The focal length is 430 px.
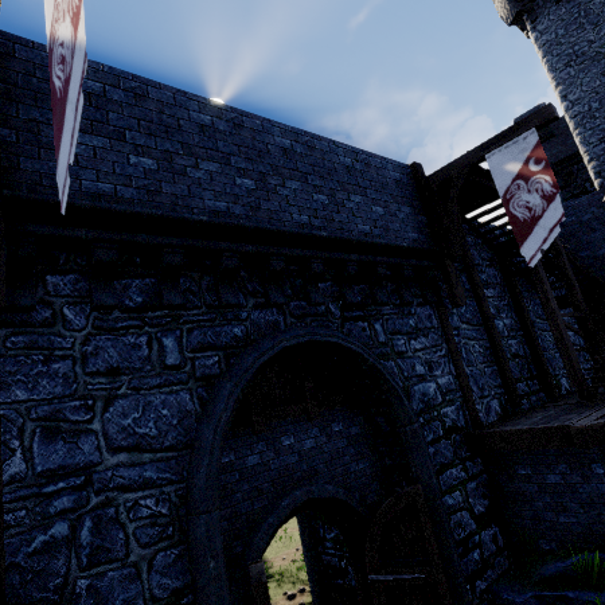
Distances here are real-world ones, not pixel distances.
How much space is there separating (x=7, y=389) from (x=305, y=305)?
504 cm

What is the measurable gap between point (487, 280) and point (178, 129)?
10.6m

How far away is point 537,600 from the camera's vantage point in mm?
8247

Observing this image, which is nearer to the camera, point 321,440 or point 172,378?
point 172,378

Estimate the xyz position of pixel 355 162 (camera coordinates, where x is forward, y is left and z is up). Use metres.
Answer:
(10.11, -1.22, 3.32)

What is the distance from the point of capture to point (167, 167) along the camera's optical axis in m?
6.51

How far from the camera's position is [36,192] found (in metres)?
5.08

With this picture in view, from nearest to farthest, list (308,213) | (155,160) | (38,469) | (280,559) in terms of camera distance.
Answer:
1. (38,469)
2. (155,160)
3. (308,213)
4. (280,559)

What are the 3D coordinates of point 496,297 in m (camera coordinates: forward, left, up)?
(13.83, -5.96, 0.19)

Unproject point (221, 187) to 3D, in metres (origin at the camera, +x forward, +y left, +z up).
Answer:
(7.12, 1.39, 1.96)

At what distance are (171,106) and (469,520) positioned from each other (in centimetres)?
1006

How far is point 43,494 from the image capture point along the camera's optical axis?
467 centimetres

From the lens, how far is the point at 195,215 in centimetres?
651

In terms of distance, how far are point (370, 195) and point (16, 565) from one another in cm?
898

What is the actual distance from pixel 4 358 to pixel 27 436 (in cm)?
94

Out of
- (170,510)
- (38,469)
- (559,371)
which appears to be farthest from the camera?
(559,371)

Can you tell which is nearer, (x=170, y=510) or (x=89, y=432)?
(x=89, y=432)

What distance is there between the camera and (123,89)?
639 centimetres

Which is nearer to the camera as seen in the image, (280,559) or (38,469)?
(38,469)

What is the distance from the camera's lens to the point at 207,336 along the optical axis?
666cm

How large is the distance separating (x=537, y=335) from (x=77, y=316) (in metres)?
14.3

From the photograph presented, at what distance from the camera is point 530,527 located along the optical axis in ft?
32.6

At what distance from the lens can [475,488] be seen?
10040 millimetres
